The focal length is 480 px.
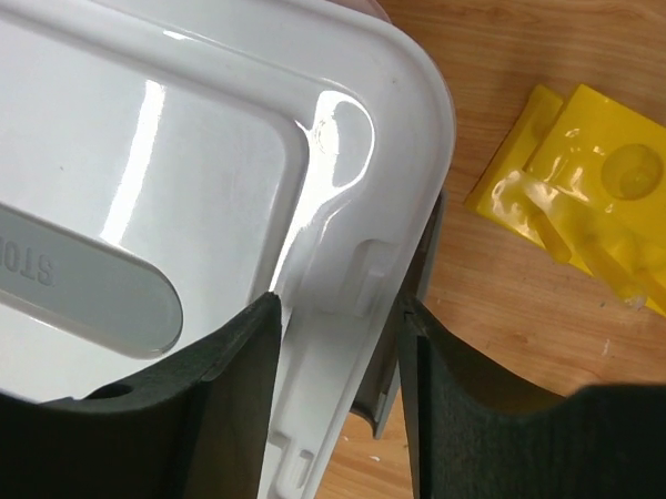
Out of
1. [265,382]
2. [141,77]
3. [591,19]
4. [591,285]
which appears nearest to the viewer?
[265,382]

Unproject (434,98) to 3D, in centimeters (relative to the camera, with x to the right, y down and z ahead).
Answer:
(2.8, -4.2, 12.9)

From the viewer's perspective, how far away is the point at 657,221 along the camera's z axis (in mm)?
178

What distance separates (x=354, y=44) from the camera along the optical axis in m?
0.127

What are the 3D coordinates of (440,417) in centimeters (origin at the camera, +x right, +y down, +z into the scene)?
(1.5, 2.3, 6.6)

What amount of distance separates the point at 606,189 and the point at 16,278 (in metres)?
0.222

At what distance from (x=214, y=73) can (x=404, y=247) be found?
0.075 metres

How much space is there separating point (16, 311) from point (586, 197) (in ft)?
0.719

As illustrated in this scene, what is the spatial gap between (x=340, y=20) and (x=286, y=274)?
75 mm

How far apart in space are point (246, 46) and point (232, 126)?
0.023 metres

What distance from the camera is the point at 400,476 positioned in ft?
1.150

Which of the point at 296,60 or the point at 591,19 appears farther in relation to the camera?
the point at 591,19

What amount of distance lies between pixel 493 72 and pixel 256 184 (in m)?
0.179

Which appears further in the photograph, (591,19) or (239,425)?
(591,19)

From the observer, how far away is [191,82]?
142 mm

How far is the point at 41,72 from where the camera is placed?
5.99 inches

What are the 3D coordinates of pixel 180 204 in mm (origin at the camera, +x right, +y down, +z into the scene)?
(-48, -14, 153)

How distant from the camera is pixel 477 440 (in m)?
0.046

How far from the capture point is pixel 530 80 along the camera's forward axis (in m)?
0.256

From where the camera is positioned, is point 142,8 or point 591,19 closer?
point 142,8

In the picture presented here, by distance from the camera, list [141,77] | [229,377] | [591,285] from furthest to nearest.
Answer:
1. [591,285]
2. [141,77]
3. [229,377]

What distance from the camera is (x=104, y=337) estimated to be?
0.172 metres

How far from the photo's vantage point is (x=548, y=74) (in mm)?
253
